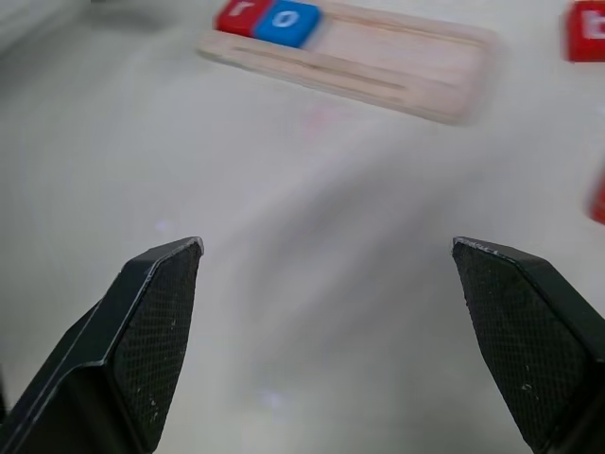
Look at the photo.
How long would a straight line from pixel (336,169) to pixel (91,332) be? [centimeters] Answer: 12.9 centimeters
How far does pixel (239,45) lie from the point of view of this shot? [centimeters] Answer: 22.0 centimeters
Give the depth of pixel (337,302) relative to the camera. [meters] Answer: 0.145 meters
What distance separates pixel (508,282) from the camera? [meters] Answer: 0.076 meters
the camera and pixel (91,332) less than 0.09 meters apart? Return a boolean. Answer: true
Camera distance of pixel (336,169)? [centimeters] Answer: 17.1 centimeters
